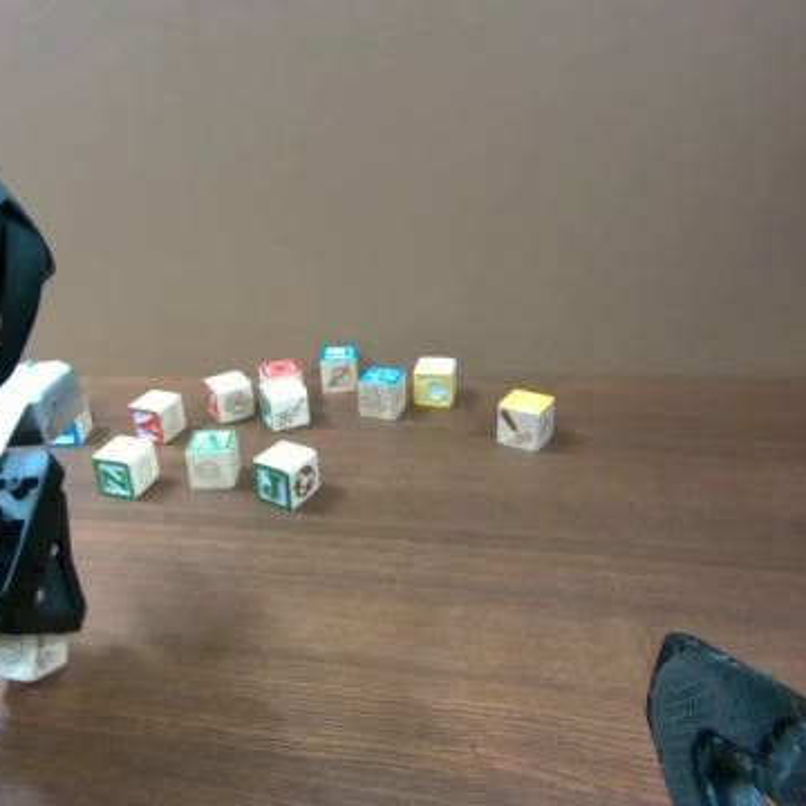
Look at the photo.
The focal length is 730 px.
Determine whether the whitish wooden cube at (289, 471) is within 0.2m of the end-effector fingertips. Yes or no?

no

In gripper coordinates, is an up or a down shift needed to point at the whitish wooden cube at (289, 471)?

down

